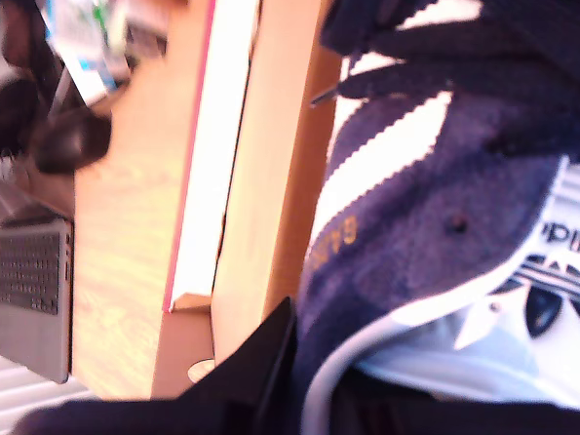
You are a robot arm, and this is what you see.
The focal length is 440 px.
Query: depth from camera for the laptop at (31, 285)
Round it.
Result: 71 cm.
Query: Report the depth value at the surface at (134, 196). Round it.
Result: 54 cm, roughly.
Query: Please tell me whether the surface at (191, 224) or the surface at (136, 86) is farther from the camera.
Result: The surface at (136, 86) lies farther out.
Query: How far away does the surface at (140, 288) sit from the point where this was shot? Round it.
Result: I'd say 52 cm.
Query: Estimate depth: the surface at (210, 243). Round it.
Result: Somewhere near 40 cm.
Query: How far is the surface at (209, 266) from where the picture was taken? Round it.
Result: Its depth is about 40 cm.
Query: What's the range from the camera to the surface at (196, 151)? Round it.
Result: Around 39 cm.
